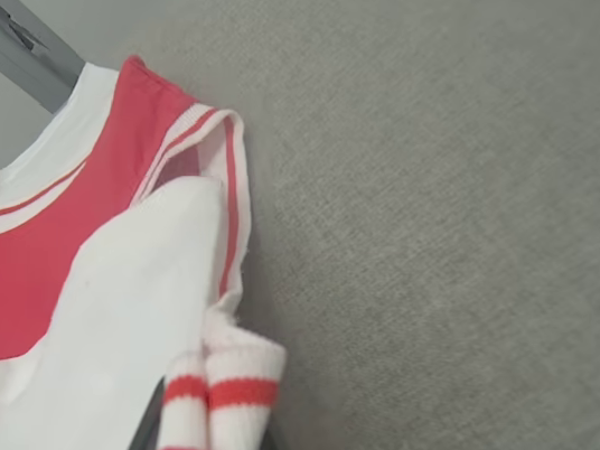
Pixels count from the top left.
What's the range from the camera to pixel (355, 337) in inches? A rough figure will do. Looks like 6 inches.
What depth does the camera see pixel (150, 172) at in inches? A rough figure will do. That's 8 inches.
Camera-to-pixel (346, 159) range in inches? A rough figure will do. Its depth is about 7 inches.
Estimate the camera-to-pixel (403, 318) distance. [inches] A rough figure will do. Pixel (403, 318) sits about 6 inches away.
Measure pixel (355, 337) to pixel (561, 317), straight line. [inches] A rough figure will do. Roughly 2 inches in a straight line.
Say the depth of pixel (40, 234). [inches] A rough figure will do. 9 inches or so.
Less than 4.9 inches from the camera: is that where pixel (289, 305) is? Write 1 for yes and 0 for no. 0
